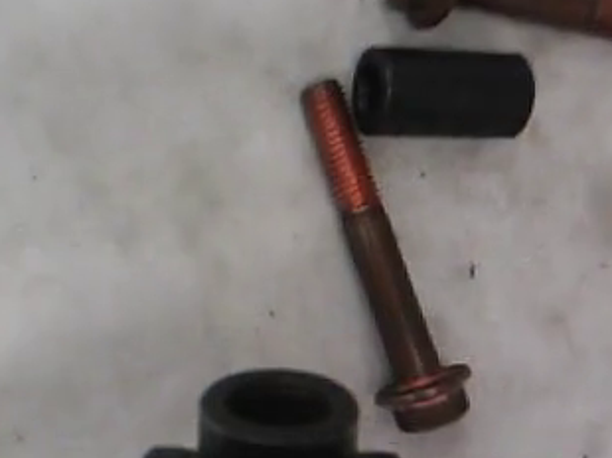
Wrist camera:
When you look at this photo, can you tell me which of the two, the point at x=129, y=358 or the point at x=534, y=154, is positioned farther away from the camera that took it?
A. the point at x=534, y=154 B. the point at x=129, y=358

A

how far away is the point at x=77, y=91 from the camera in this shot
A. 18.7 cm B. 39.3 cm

A

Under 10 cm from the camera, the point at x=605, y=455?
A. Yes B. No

B

